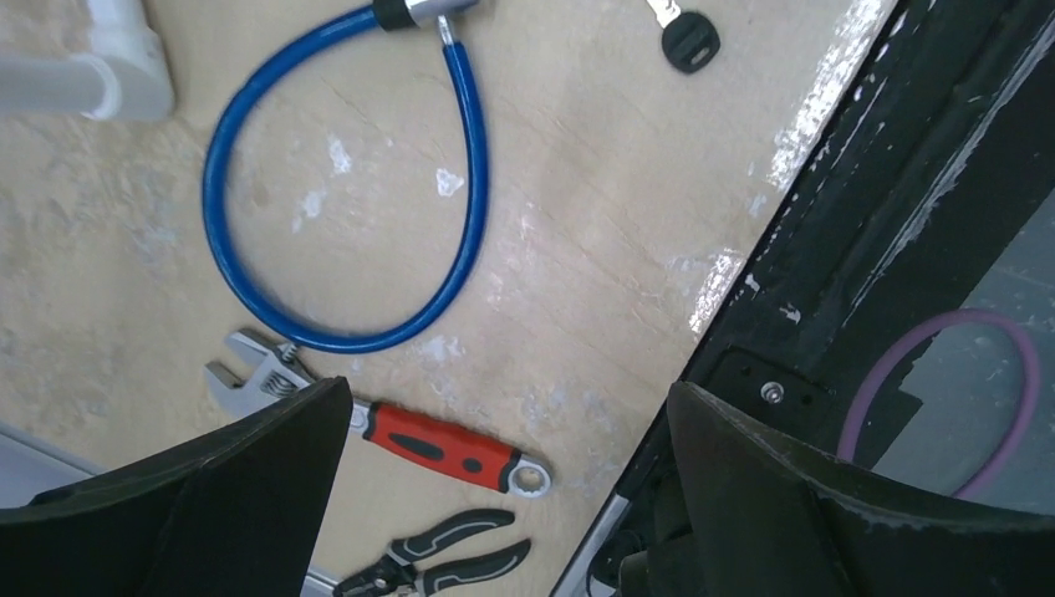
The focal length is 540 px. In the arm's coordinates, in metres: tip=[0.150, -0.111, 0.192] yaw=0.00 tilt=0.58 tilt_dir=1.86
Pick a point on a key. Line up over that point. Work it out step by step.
Key: pixel (691, 34)
Going straight down, the gripper lands at: (575, 257)
Error right in the image ≈ 0.057 m
Error up in the image ≈ 0.121 m
Image right, in the arm's axes = (cos(yaw), sin(yaw)) = (cos(0.00), sin(0.00)) = (1.000, 0.000)
Image up, in the arm's axes = (-sin(yaw), cos(yaw)) = (0.000, 1.000)
Move = error right × image right + error up × image up = 0.057 × (1.000, 0.000) + 0.121 × (0.000, 1.000) = (0.057, 0.121) m
Target = tip + move = (0.150, -0.111) + (0.057, 0.121) = (0.207, 0.010) m
Distance to move = √(0.057² + 0.121²) = 0.134 m
Lined up before moving (within 0.02 m)? 0.134 ≥ 0.02, so no
